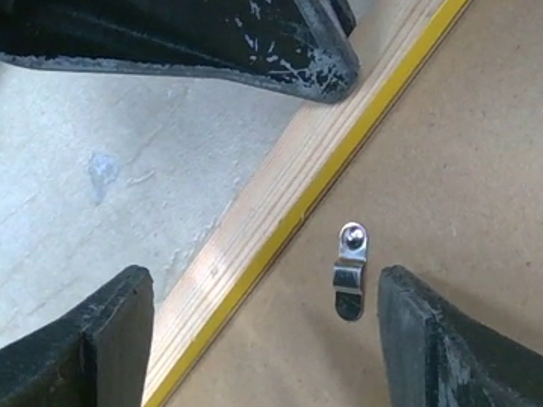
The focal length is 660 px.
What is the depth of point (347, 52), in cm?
14.0
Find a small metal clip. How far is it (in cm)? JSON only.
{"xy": [351, 262], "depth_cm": 16.1}
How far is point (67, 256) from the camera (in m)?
0.242
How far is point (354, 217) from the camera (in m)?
0.162
